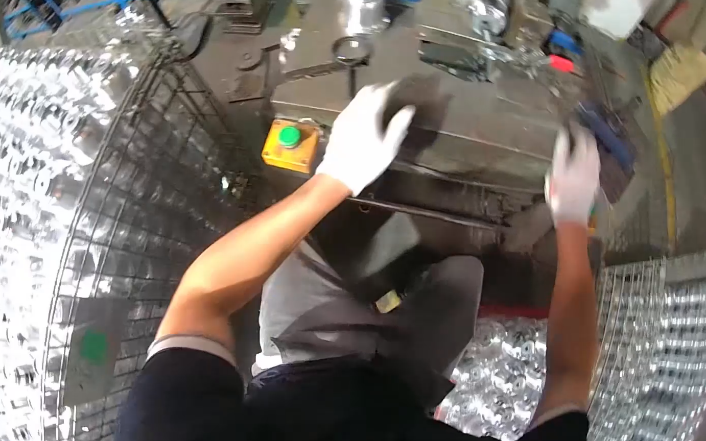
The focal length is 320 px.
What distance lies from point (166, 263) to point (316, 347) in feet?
1.341

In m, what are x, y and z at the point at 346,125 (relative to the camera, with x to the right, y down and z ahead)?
(-0.007, -0.117, 0.373)

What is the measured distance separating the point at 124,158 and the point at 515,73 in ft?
2.144

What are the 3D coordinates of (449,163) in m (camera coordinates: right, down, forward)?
(0.181, -0.101, 0.559)

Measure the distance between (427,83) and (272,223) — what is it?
336 mm

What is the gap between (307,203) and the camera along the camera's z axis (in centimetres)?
34.8

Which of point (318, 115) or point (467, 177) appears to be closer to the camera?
point (318, 115)

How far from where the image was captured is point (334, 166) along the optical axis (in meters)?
0.366

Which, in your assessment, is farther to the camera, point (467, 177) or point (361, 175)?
point (467, 177)

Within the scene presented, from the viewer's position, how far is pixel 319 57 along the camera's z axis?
0.477 meters

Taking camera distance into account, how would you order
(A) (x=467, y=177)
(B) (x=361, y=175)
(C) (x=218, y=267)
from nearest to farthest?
(C) (x=218, y=267) < (B) (x=361, y=175) < (A) (x=467, y=177)

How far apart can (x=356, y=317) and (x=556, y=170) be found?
41.8 cm

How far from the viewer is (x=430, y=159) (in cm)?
56.7

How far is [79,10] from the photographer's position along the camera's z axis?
1245mm

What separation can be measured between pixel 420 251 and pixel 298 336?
2.208ft

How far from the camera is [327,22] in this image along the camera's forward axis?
1.618ft

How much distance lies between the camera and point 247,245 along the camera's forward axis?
330 mm

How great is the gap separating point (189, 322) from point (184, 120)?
470 mm

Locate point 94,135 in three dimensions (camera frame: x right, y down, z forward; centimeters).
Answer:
(-39.5, -11.6, 34.8)

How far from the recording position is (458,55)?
124.6 cm

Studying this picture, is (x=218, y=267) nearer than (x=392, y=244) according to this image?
Yes

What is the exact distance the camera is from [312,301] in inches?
23.37

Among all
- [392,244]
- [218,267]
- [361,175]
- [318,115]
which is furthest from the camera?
[392,244]
